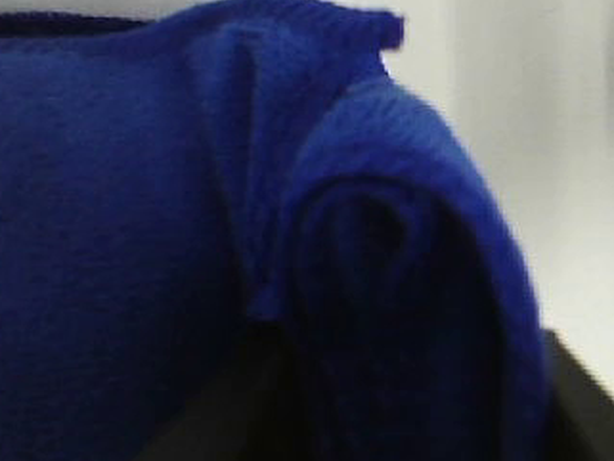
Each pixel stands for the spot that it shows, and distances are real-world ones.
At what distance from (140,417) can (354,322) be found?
4.6 cm

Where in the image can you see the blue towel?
(75,345)

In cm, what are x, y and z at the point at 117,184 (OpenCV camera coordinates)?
(-2.8, -0.7, 14.5)

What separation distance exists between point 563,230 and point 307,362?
0.199 metres

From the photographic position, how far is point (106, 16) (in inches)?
7.84

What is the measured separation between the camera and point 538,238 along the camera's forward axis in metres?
0.291

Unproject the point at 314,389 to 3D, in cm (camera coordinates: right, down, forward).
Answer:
(0.1, 1.9, 11.7)

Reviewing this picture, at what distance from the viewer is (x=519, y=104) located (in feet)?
0.910

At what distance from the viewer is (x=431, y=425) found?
0.374 feet

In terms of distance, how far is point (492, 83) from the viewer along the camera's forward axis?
0.269 metres

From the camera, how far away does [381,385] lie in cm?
11.5

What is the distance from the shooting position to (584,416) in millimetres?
98

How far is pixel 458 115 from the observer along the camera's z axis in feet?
0.862
